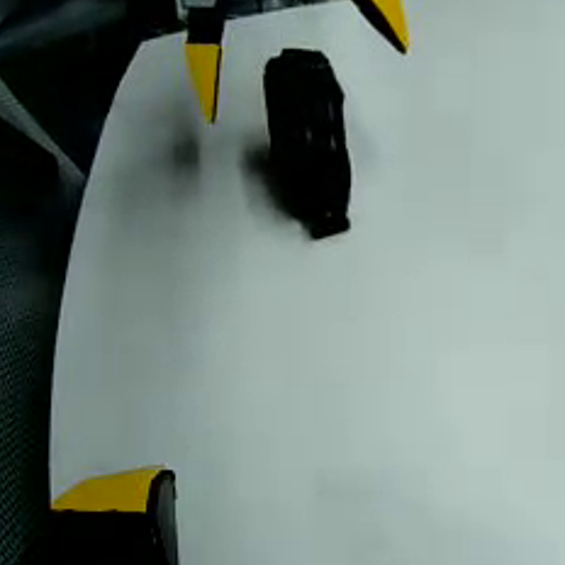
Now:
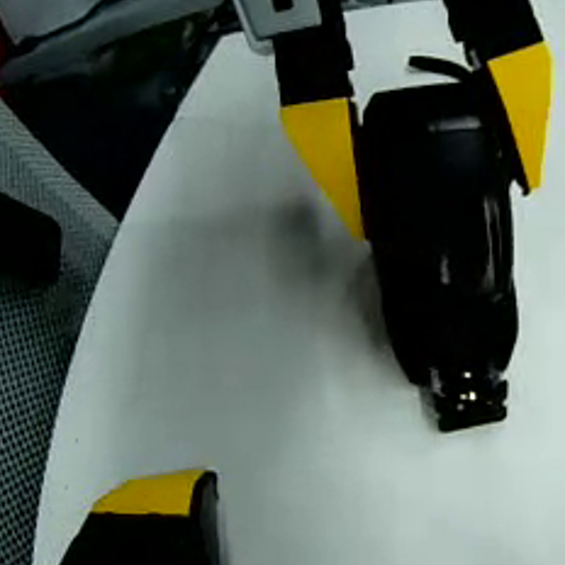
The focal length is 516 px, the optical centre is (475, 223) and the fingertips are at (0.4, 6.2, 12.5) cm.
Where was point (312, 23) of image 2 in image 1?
[210, 5]
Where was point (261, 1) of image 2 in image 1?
out of view
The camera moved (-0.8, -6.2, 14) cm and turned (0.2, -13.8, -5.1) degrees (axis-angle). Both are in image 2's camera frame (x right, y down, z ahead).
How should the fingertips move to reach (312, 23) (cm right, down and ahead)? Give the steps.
Same point in image 1: (210, 5)
Lens distortion: too large to triangulate
Estimated depth ~ 14.4 cm
Right of the camera ~ -5.0 cm
Down from the camera ~ -6.1 cm
Offset = (right, down, depth) - fingertips = (-5.0, -6.1, 14.4) - (0.4, 6.2, 12.5) = (-5.4, -12.3, 1.9) cm
Between the fingers? no
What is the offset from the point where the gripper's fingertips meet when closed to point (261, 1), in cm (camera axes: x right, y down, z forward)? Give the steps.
Same point in image 1: out of view, so can't triangulate
Estimated depth ~ 14.0 cm
Right of the camera ~ -6.6 cm
Down from the camera ~ -6.9 cm
Offset = (right, down, depth) - fingertips = (-6.6, -6.9, 14.0) - (0.4, 6.2, 12.5) = (-7.0, -13.1, 1.5) cm
Between the fingers? no
